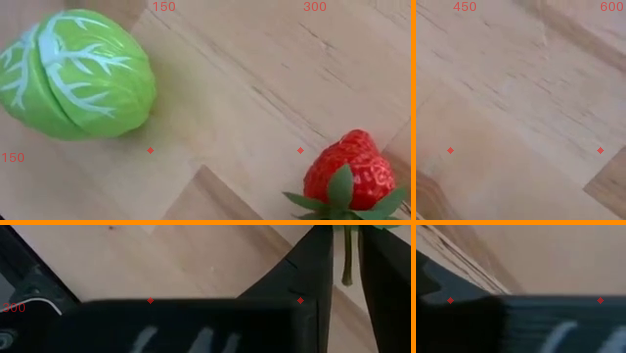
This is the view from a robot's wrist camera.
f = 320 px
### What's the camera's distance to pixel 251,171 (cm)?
13.5

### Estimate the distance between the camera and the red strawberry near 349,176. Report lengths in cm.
10.3

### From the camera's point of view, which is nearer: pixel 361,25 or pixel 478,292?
pixel 478,292

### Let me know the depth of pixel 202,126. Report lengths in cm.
13.9

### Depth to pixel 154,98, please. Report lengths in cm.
13.3

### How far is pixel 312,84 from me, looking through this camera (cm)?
12.8

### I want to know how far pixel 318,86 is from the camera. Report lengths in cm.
12.7

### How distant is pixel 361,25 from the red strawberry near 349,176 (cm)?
6.1

